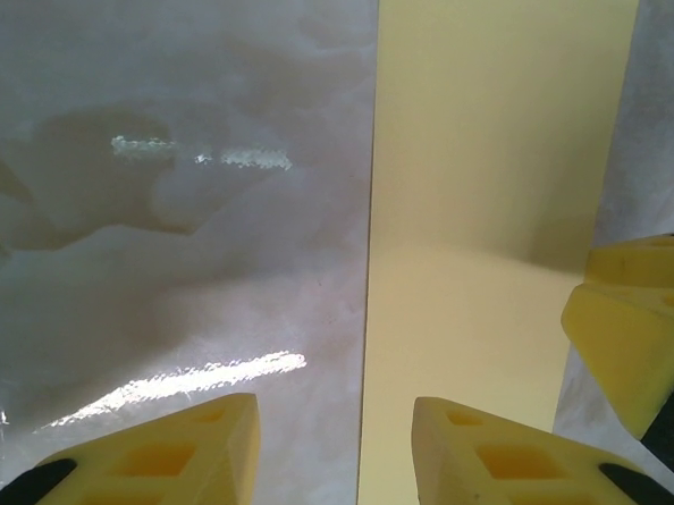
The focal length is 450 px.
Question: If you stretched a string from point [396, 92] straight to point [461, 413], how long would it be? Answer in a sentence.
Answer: That's roughly 8.5 cm.

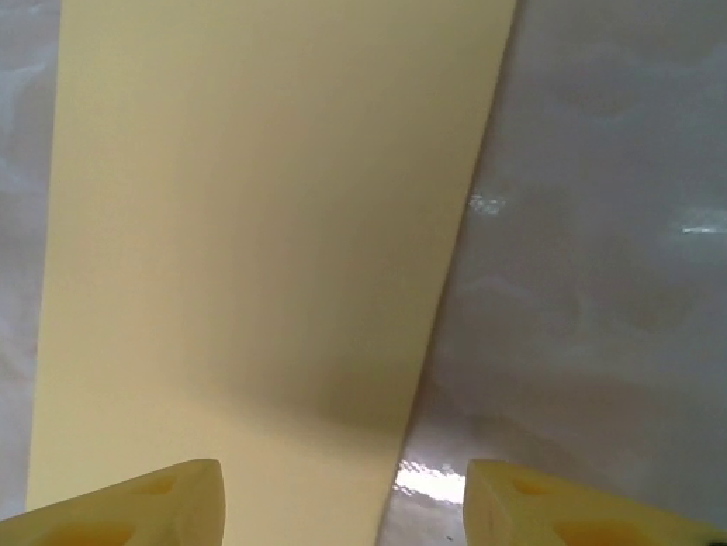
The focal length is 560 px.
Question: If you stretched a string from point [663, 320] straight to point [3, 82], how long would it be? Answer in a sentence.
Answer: That's roughly 14.4 cm.

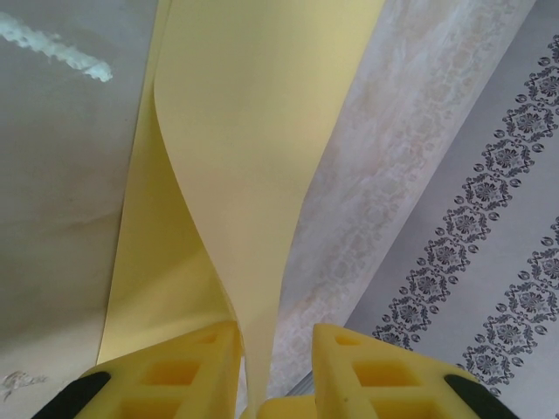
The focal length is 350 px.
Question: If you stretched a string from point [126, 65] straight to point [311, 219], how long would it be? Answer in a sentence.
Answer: That's roughly 13.7 cm.

